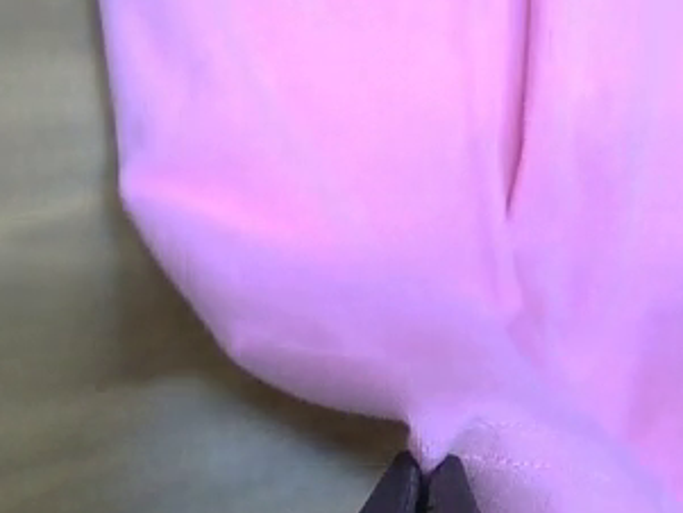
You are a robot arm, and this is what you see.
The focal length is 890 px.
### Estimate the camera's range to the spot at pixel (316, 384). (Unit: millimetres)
Approx. 203mm.

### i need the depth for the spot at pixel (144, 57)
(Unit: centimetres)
Approx. 21.0cm.

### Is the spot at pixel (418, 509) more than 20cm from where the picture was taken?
No.

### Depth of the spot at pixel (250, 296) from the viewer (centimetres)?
Approx. 21.2cm.

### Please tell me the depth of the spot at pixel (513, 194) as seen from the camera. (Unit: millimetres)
Approx. 251mm.

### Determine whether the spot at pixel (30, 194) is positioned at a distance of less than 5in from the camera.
No.

